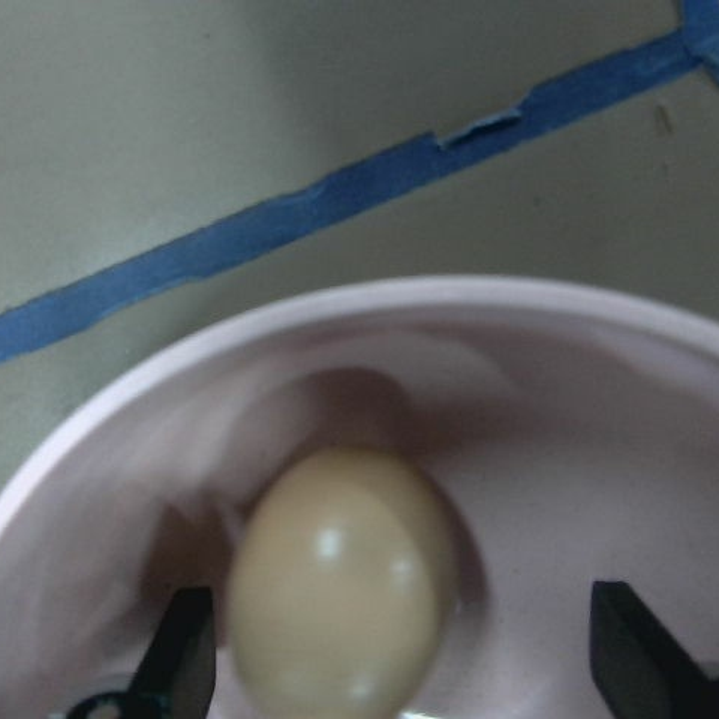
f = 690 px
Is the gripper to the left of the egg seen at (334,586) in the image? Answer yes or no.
no
